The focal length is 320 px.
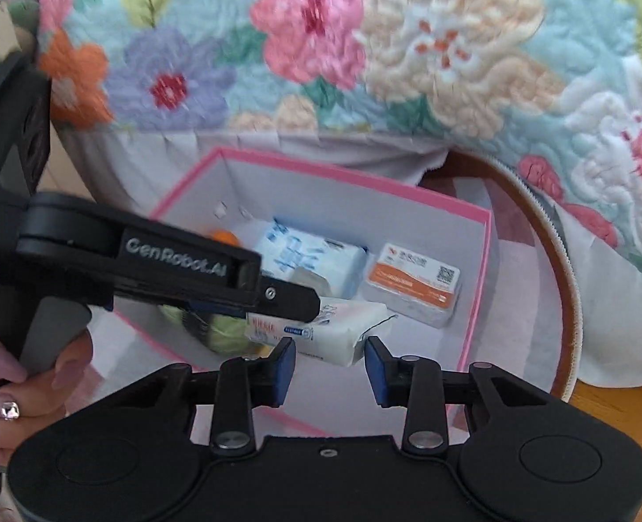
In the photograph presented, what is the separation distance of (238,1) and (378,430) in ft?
1.422

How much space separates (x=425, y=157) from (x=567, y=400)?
0.923 feet

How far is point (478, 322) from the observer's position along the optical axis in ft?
0.979

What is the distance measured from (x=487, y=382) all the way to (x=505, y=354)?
0.813 ft

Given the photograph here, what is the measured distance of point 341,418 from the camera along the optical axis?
0.848 feet

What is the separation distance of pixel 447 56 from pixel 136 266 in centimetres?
21.5

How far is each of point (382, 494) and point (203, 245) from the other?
83mm

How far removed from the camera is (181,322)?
0.903 ft

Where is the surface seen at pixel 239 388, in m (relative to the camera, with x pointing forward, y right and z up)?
(0.077, -0.021, -0.032)

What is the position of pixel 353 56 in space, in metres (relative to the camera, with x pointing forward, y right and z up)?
(0.232, 0.026, 0.169)

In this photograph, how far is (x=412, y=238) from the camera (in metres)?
0.305

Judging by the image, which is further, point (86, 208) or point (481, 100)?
point (481, 100)

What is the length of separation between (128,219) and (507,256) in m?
0.315

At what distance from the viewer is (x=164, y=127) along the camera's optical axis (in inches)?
13.21

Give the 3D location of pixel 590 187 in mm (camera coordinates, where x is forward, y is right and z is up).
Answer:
(164, 184, 52)

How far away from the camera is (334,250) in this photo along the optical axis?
1.106ft

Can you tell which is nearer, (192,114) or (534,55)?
(534,55)

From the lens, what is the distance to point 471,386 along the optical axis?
82 millimetres

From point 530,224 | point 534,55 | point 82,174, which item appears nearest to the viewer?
point 534,55

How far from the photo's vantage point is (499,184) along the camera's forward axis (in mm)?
258

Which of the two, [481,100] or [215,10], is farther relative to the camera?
[215,10]

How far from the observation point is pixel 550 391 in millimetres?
237

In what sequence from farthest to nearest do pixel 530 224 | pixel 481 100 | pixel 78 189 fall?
pixel 78 189, pixel 530 224, pixel 481 100
